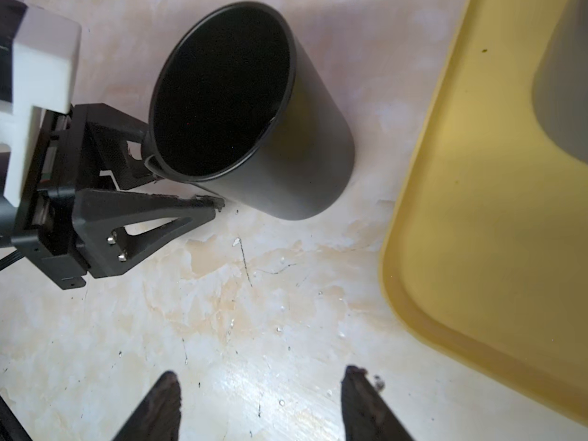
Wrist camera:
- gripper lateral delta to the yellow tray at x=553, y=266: right 5.3 in
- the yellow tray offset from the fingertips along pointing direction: 2.1 in
